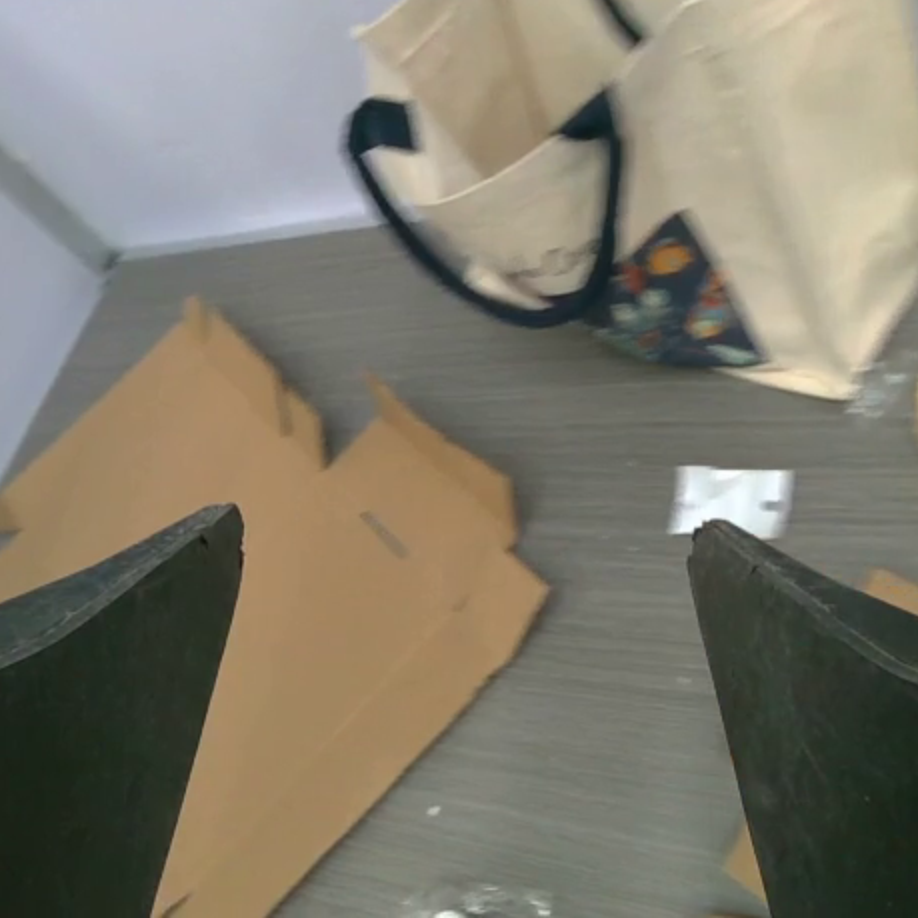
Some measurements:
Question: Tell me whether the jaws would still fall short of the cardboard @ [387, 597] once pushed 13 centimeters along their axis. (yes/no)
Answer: yes

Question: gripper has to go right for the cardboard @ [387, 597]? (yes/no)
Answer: no

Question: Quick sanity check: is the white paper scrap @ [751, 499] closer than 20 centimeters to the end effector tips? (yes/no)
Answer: no

